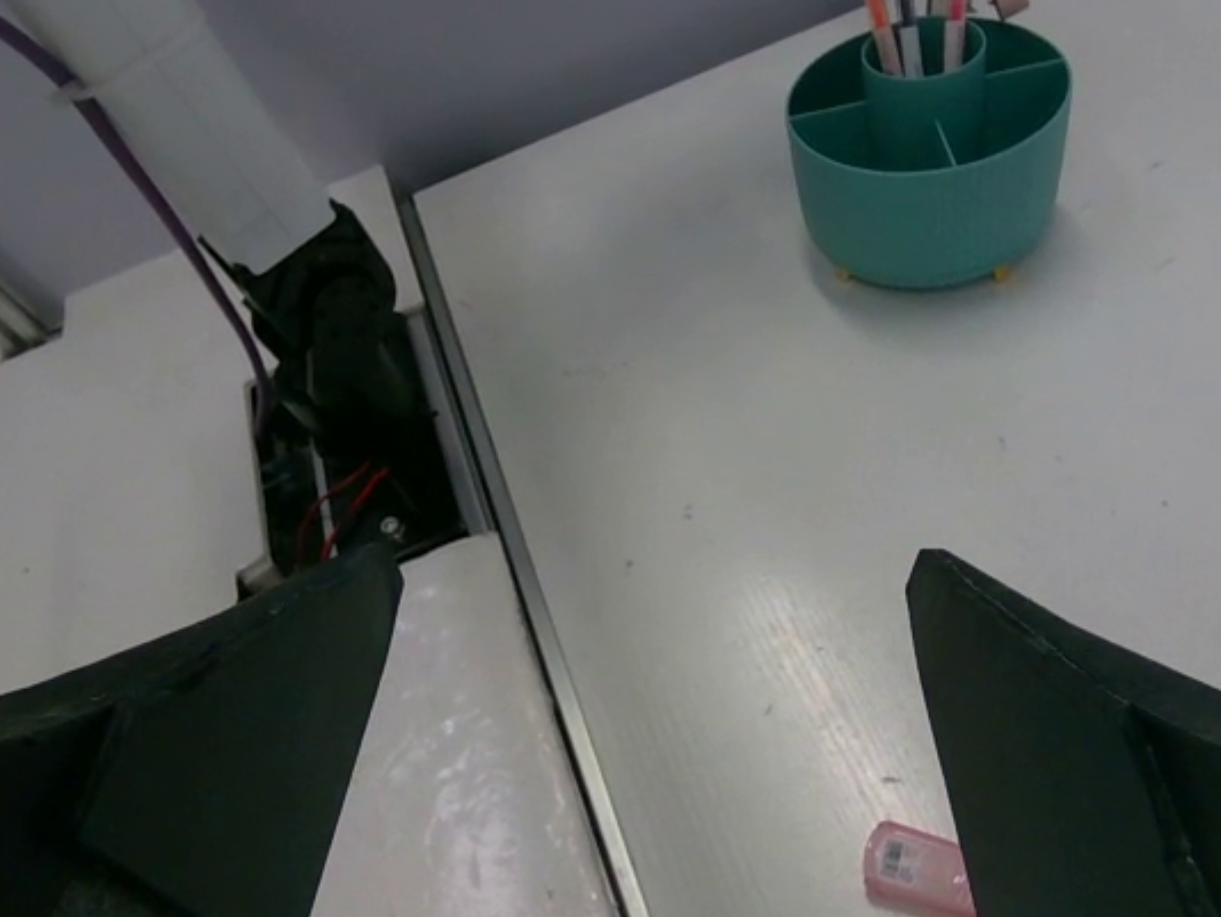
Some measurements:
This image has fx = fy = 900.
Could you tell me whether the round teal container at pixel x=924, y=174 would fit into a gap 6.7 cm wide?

No.

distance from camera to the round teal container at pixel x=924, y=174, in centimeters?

Looks like 43.7 cm.

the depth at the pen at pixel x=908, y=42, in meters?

The pen at pixel x=908, y=42 sits about 0.475 m away.

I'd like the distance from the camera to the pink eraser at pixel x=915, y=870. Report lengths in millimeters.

Maybe 327 mm.

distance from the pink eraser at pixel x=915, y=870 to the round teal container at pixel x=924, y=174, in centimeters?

It comes to 31.1 cm.

